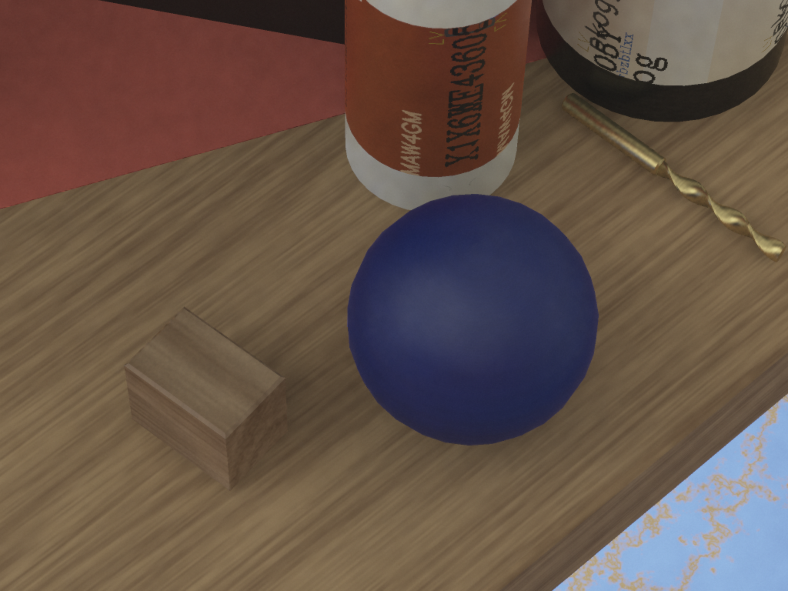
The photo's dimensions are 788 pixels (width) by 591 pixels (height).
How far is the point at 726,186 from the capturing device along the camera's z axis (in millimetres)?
596

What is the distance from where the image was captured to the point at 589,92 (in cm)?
60.8

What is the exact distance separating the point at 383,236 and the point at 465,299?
1.20 inches

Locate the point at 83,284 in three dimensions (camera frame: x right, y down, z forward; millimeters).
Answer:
(-75, -3, 577)

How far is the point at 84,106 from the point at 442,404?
144 millimetres

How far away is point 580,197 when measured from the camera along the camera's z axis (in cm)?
59.4

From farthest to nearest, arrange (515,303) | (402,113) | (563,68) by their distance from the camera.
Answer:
(563,68) > (402,113) > (515,303)

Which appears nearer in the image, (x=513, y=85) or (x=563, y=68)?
(x=513, y=85)

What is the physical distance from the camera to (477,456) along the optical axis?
553mm

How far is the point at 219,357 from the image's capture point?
537mm

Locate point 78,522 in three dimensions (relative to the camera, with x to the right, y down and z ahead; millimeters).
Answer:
(-72, 52, 542)

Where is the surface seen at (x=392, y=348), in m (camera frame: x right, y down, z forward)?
(0.000, 0.011, 0.519)

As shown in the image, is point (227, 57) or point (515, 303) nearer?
point (515, 303)

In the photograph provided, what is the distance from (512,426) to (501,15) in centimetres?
9.2

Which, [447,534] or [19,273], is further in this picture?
[19,273]

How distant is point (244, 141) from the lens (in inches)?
23.68

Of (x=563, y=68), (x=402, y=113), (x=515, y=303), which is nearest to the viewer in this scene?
(x=515, y=303)

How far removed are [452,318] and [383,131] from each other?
7.3cm

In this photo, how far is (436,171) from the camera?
57.6 centimetres

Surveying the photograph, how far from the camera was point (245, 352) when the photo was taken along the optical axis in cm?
53.7

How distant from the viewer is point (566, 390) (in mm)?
528

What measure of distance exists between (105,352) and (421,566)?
9.3 centimetres

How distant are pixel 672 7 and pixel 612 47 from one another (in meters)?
0.024
